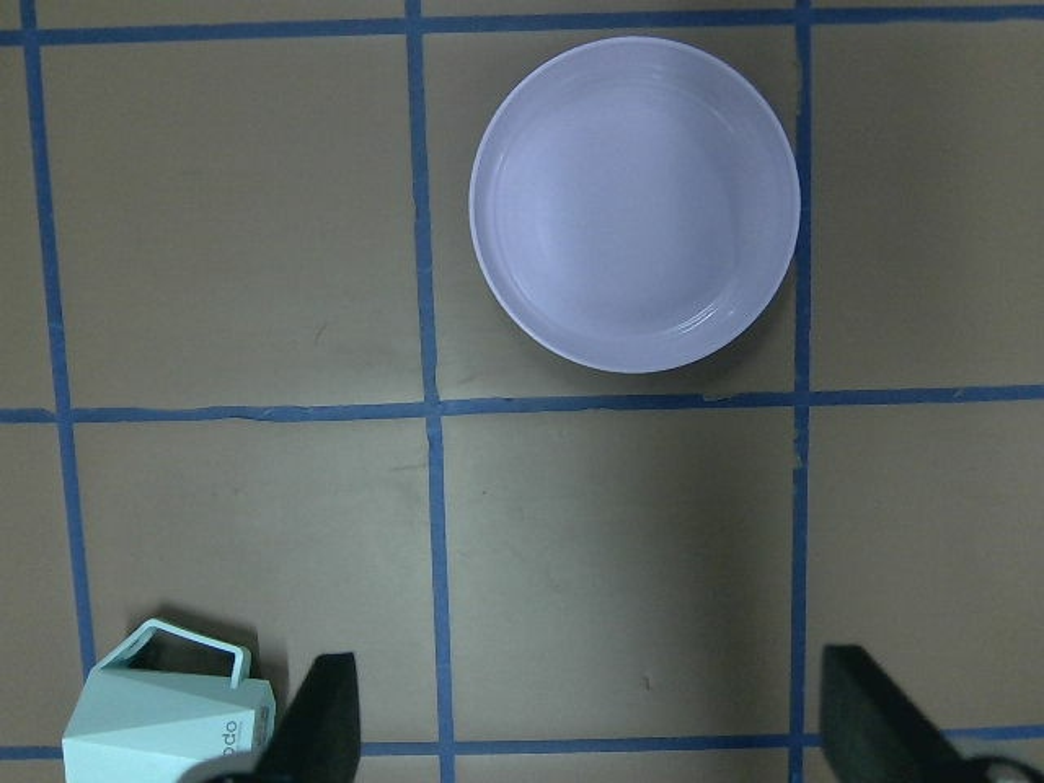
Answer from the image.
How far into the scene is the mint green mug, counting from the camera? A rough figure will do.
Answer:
Roughly 452 mm.
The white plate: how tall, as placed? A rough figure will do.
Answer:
Roughly 20 mm.
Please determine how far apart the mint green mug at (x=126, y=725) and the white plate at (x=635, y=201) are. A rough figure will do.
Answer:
Roughly 446 mm.
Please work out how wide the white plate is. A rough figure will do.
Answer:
Roughly 201 mm.
